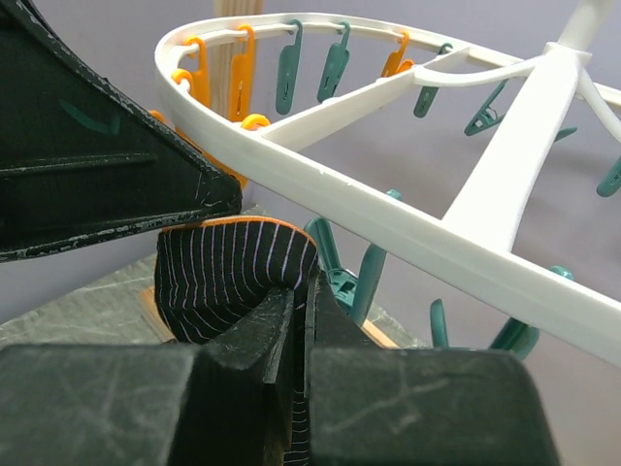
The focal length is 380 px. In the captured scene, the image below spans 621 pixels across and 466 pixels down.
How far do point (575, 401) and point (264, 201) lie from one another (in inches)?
24.41

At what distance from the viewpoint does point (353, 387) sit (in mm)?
31

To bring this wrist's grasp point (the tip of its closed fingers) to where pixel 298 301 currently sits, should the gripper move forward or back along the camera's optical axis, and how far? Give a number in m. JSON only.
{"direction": "back", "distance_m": 0.039}

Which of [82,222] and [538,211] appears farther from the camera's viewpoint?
[538,211]

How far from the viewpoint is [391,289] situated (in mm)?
657

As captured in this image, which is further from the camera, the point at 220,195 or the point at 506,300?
the point at 220,195

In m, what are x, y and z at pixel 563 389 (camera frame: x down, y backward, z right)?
(0.216, -0.514, 0.334)

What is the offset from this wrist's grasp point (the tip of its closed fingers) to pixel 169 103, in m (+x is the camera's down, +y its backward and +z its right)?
(-0.071, -0.006, -0.056)

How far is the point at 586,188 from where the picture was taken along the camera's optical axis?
41.9cm

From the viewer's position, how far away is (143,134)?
12.1 centimetres

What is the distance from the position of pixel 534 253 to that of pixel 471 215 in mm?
418

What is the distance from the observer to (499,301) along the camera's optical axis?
4.31 inches

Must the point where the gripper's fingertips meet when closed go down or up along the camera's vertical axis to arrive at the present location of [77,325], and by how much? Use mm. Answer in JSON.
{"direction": "down", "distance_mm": 115}

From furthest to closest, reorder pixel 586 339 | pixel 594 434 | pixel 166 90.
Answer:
pixel 594 434 > pixel 166 90 > pixel 586 339

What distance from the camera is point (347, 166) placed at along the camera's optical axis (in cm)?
62.9

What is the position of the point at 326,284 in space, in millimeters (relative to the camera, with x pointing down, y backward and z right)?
(17, -124, 3)

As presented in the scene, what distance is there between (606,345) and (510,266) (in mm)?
32

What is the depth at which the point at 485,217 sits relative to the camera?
4.97 inches

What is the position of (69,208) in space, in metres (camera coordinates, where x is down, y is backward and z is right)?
(-0.007, -0.116, -0.076)

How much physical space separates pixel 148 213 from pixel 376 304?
59.9 centimetres

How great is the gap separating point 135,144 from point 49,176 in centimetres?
2.6

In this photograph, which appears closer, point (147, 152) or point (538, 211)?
point (147, 152)

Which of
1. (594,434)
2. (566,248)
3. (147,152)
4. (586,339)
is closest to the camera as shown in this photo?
(586,339)

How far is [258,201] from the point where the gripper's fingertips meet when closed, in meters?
0.682

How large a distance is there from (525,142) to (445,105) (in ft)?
1.169

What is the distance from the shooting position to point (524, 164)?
0.153 metres

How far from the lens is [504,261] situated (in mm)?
106
